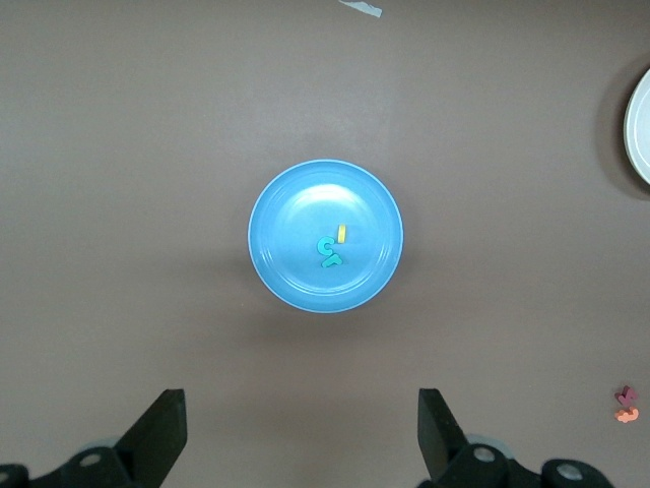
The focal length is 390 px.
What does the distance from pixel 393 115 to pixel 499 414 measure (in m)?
0.45

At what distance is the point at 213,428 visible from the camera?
0.56m

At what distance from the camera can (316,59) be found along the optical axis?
48.9 centimetres

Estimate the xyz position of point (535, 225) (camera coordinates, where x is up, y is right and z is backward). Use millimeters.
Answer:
(32, 281, -530)

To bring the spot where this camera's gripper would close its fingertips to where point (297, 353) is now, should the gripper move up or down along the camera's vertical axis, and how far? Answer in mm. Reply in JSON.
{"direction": "down", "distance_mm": 84}

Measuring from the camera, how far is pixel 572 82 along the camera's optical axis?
502 millimetres

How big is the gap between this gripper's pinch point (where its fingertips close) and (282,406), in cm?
43.2

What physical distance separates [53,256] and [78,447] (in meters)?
0.28

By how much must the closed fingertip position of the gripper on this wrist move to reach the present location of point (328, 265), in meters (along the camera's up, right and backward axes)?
(0.039, 0.011, -0.360)

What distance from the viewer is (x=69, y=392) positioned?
1.801 feet

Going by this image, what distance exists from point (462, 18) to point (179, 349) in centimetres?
56.9

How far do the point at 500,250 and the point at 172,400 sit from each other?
49.3 centimetres

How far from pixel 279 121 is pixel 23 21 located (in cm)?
32.6

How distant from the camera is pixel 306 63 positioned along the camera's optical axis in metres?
0.49

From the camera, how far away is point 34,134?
1.616 feet

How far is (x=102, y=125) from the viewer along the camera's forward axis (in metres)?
0.49

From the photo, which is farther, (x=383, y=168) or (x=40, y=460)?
(x=40, y=460)

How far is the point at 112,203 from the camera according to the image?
509 mm

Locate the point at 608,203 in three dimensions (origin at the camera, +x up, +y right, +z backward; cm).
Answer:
(6.0, 38.1, -52.9)

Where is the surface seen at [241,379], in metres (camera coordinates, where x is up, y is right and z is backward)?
(-0.185, -0.122, -0.553)

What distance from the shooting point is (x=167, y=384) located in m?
0.55

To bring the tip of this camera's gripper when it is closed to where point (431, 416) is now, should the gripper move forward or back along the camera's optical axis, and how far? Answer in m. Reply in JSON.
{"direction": "back", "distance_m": 0.035}

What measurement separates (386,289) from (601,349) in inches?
12.94

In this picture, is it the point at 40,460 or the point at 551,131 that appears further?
the point at 40,460

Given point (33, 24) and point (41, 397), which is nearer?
point (33, 24)
